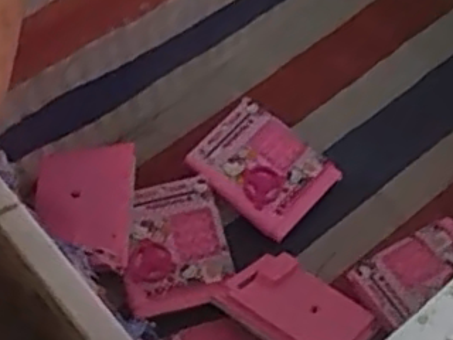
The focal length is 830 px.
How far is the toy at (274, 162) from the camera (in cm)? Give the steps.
Endpoints: (216, 125), (308, 212)
Physical size ≈ 16.1 cm
Apparent size = √((308 - 216)² + (212 - 125)²) = 127 px
Depth = focal length · physical size / apparent size = 830 · 16.1 / 127 = 105.2 cm
